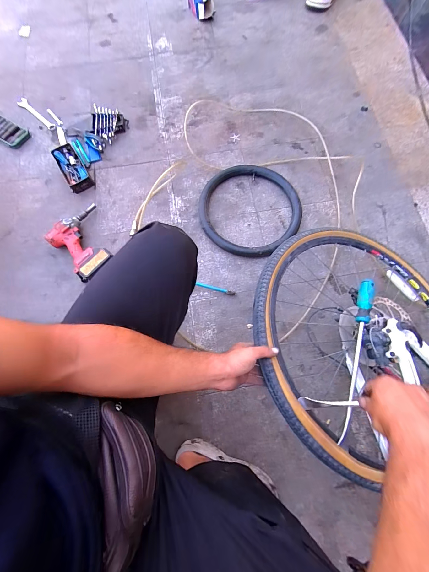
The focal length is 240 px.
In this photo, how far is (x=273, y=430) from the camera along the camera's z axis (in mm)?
703

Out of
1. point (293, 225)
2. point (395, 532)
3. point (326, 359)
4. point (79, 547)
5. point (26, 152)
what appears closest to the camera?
point (395, 532)

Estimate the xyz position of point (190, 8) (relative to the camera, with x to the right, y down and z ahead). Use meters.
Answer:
(-0.125, -1.432, 1.217)

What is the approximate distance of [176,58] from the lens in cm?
111.8

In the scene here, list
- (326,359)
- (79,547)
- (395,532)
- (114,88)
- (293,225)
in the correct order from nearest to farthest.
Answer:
(395,532) → (79,547) → (326,359) → (293,225) → (114,88)

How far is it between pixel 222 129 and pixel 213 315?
0.805 metres

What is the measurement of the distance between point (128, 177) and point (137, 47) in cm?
74.1

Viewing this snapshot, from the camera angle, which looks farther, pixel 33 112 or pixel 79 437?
pixel 33 112

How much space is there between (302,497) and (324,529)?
0.286 feet

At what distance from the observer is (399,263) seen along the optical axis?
718 mm

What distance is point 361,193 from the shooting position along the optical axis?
91.5cm

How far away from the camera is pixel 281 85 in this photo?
1.089 m

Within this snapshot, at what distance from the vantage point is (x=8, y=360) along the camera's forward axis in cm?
25.0

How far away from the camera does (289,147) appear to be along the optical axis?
0.981 m

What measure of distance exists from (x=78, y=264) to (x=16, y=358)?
584mm

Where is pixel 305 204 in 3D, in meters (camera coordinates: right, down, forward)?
(0.350, -0.314, 0.912)

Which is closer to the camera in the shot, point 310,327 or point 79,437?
point 79,437

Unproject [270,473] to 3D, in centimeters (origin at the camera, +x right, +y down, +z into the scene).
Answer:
(15.9, 53.4, 67.1)

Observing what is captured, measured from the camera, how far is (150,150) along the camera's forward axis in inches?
38.56

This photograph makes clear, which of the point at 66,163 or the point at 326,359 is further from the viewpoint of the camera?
the point at 66,163

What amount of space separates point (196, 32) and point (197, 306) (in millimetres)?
1390

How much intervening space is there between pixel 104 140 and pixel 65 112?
286 millimetres

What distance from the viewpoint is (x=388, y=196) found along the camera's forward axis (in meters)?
0.920
